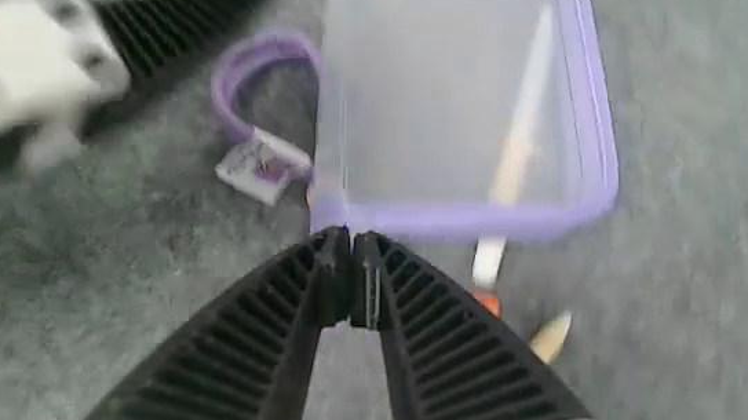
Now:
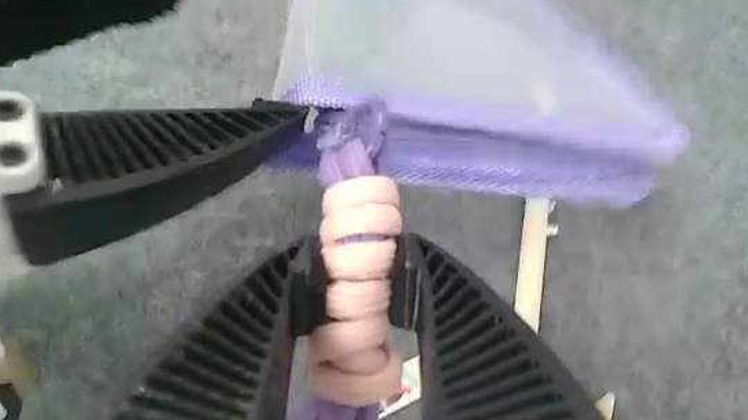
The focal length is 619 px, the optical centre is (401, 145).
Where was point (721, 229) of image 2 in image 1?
[704, 173]
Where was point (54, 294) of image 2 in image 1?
out of view
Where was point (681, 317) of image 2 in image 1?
[648, 255]
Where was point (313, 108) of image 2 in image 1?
moved
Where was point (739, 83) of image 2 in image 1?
out of view
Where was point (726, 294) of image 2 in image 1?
[697, 238]
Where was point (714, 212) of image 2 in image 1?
[700, 155]
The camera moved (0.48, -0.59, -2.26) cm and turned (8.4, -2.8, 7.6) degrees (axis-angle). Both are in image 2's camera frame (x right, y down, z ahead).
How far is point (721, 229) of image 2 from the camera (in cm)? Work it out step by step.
Same point in image 1: (704, 173)
Lens distortion: small
With the camera's turn undone = (704, 173) rotated by (-8.4, 2.8, -7.6) degrees = (754, 223)
Parallax in x = 754 - 721 = 33 px
Pixels from centre = 754 - 401 = 353 px
Depth = (focal length · move right - pixels from centre · move ahead) / parallax = (619 · 0.48 - 353 · (-2.26)) / 33 = (297.12 - (-797.78)) / 33 = 1094.9 / 33 = 33.2 cm
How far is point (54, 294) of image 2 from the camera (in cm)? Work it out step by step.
Same point in image 1: out of view, so can't triangulate
Depth by eye ≈ 28.1 cm
